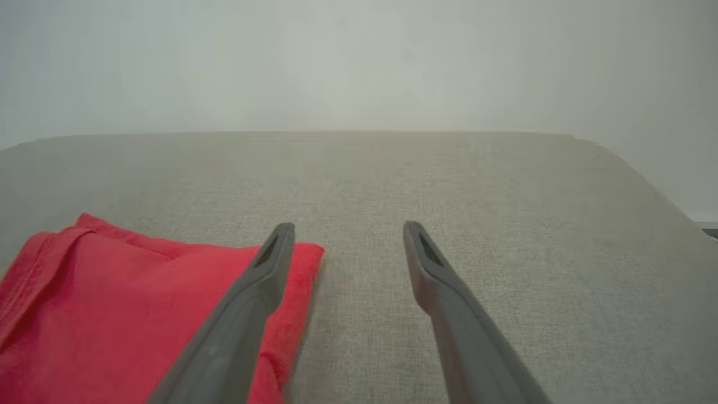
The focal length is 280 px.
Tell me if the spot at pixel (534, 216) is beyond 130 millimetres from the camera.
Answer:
yes
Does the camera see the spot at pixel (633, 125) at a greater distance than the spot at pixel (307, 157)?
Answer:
yes
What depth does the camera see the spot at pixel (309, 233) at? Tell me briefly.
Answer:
About 231 millimetres.
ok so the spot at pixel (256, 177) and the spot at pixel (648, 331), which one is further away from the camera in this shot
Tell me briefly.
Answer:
The spot at pixel (256, 177) sits farther back.
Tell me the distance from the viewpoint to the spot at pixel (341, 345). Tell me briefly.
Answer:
Close to 164 millimetres.
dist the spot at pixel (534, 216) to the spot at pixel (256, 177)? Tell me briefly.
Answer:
Roughly 278 millimetres in a straight line.
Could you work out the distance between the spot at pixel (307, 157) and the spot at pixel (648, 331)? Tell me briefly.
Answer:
~327 millimetres
